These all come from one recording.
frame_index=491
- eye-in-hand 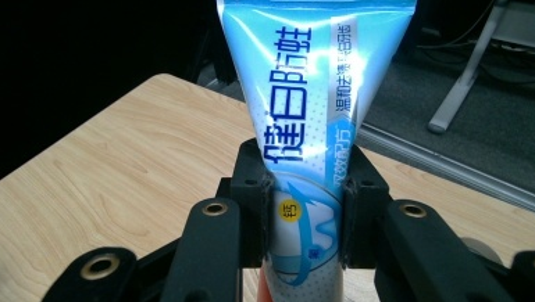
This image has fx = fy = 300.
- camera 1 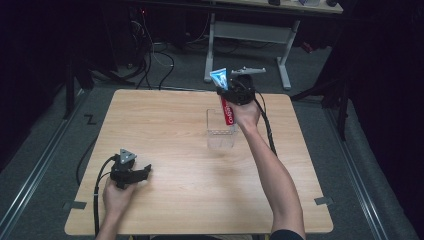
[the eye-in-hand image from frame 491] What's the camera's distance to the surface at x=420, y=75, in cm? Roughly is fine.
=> 148
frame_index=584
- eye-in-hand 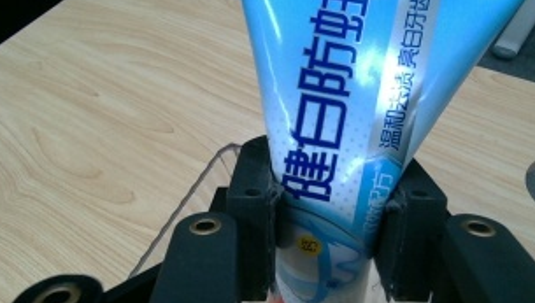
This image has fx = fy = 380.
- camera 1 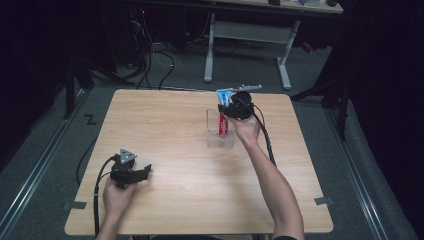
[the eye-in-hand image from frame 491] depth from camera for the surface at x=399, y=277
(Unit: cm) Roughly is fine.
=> 6
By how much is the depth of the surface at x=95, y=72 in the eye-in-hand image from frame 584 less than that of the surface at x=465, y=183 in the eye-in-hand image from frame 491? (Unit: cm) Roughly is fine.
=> 66
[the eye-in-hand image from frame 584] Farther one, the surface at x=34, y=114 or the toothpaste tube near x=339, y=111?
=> surface at x=34, y=114
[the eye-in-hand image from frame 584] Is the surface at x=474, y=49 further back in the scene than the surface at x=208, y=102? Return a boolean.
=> False
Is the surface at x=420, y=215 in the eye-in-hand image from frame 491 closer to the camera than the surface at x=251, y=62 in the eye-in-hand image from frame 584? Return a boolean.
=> True
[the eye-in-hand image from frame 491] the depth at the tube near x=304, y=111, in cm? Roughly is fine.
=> 8
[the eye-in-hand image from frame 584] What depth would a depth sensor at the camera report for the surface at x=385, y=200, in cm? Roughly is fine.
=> 8
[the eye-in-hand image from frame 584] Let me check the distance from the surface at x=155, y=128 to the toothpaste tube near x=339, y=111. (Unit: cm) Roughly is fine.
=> 27
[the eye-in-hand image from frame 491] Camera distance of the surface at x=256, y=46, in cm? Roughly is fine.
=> 8
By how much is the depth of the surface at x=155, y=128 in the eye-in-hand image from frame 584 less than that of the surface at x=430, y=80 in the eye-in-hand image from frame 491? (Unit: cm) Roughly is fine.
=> 112
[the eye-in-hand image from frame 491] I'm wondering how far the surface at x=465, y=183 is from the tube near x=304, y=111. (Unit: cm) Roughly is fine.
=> 119
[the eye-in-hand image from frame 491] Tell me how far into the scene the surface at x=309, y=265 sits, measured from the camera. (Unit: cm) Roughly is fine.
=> 8
